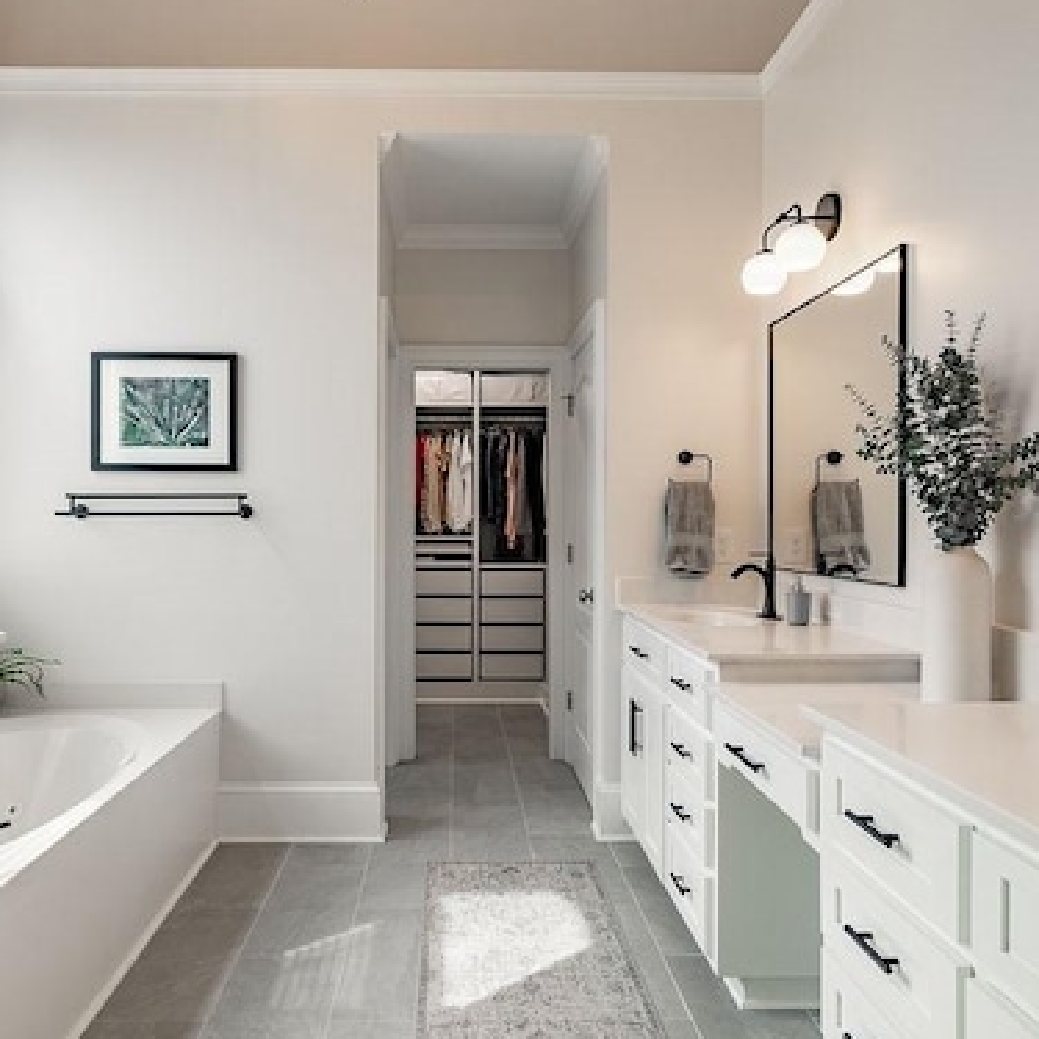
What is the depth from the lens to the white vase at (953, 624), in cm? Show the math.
Edges: (959, 546), (956, 702)
Real span across the view ≈ 31.7 cm
Apparent span = √((959 − 956)² + (702 − 546)²) = 156 px
Focal length ≈ 820 px
Distance from the camera = focal length × real span ÷ apparent span = 820 × 31.7 ÷ 156 = 166.6 cm
